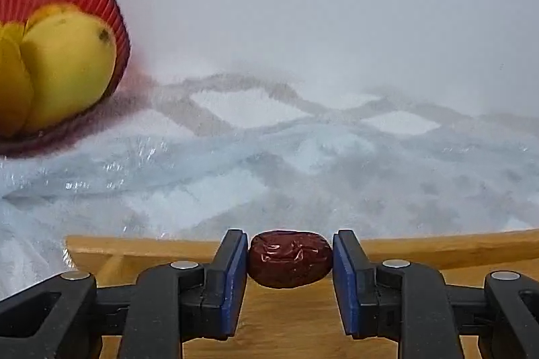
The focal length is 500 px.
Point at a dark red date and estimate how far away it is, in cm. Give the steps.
Position in the image: (288, 268)
Edges: (289, 230), (289, 288)
Size in the image = 288 − 230 = 58 px
Physical size ≈ 1.7 cm
Distance from the camera = focal length × physical size / size in the image = 500 × 1.7 / 58 = 14.7 cm
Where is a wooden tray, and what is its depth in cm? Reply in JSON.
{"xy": [530, 238], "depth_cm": 28.8}
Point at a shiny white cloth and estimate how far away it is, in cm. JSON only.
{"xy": [363, 155], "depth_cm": 41.6}
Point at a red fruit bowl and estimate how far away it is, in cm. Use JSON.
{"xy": [9, 48], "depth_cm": 28.7}
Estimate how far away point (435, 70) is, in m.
0.608
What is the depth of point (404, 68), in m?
0.600
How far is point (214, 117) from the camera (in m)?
0.441
